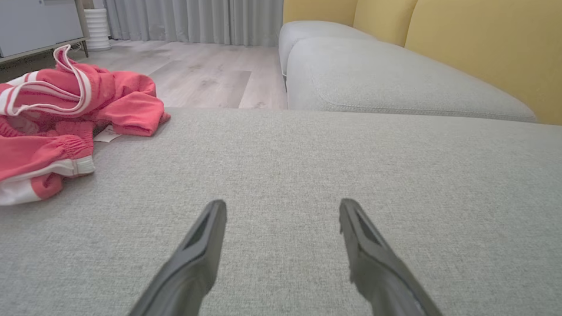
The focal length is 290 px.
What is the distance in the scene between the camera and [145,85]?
1.364 feet

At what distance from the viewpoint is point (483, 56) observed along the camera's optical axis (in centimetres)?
95.5

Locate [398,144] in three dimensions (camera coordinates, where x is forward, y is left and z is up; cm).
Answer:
(33.5, -13.6, 1.5)

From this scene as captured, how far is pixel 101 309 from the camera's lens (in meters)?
0.155

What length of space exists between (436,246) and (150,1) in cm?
407.5

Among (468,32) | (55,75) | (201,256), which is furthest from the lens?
(468,32)

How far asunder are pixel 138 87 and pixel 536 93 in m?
0.919

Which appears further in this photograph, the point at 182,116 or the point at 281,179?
the point at 182,116

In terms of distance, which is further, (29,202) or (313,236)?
(29,202)

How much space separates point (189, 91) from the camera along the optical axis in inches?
71.53

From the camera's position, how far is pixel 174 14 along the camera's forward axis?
11.503 feet

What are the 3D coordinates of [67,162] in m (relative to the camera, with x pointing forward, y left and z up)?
(0.233, 0.175, -0.003)

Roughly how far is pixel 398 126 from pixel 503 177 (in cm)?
14.2

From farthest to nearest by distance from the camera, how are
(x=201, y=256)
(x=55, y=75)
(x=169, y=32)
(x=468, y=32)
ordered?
(x=169, y=32) > (x=468, y=32) > (x=55, y=75) > (x=201, y=256)

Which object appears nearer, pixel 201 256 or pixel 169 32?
pixel 201 256

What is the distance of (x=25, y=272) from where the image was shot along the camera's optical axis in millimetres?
172

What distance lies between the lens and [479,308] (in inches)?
6.41

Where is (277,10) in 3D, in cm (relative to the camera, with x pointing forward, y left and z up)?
(348.8, 3.5, 171.0)

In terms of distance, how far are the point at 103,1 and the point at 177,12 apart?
854 mm

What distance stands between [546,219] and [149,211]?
32.4cm

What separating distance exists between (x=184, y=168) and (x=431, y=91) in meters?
0.632

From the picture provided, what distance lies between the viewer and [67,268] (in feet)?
0.577

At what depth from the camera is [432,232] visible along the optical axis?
8.32 inches
